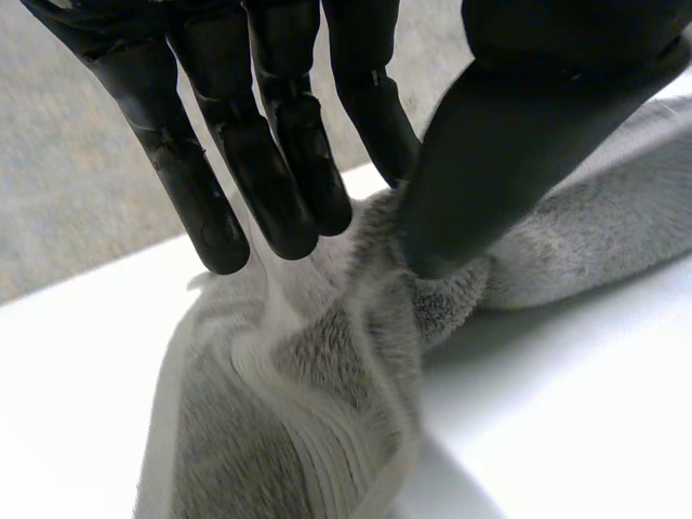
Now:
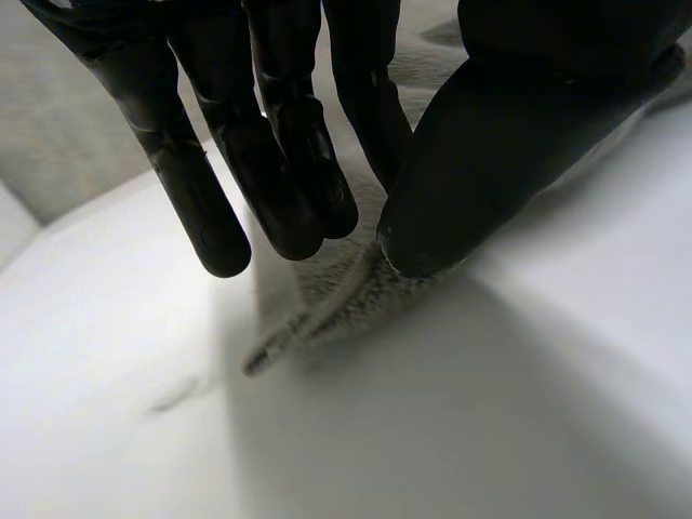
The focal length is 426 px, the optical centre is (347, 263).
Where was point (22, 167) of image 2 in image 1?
out of view
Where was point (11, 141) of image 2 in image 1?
out of view
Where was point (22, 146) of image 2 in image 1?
out of view
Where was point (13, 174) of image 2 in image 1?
out of view
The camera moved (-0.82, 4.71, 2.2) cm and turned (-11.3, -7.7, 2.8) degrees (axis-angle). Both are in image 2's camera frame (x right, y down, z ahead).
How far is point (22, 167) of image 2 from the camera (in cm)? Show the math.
Same point in image 1: out of view, so can't triangulate
Depth by eye ~ 59.6 cm
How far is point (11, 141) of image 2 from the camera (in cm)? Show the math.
Same point in image 1: out of view, so can't triangulate
Depth by eye ~ 58.0 cm
